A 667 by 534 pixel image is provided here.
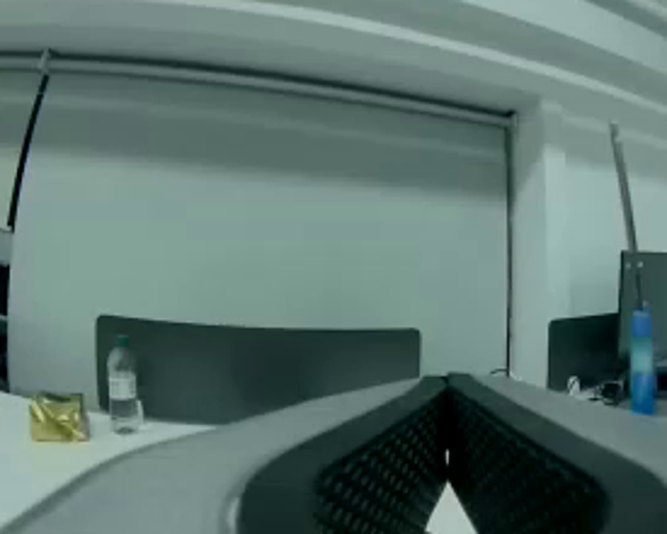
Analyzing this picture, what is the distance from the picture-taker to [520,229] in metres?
1.22

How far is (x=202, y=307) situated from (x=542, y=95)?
138.4 cm

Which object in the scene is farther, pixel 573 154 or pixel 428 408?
pixel 573 154

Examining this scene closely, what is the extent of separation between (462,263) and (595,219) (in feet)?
1.84

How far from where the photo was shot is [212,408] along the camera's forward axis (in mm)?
941

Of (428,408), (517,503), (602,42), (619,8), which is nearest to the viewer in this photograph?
(517,503)

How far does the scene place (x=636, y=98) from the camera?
45.54 inches

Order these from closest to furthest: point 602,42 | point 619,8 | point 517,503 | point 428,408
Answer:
point 517,503, point 428,408, point 619,8, point 602,42

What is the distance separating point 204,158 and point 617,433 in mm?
1308

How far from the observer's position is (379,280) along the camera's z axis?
1243 mm

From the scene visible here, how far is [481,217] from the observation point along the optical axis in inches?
50.13

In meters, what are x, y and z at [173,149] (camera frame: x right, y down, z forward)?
(-0.546, -0.368, 1.206)

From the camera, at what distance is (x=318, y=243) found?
4.043 feet

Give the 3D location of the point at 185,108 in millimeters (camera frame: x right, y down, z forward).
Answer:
(-530, -517, 1211)

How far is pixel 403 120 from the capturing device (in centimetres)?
126.1

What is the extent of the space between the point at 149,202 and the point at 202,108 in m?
0.36

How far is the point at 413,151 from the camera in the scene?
4.139ft

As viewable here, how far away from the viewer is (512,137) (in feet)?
4.14

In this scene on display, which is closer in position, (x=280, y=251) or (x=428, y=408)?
(x=428, y=408)

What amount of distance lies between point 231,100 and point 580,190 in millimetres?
1323

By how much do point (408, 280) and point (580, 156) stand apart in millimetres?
828

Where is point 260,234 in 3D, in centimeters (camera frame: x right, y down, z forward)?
(-23.5, -10.2, 122.1)

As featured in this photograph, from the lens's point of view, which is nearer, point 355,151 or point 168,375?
point 168,375
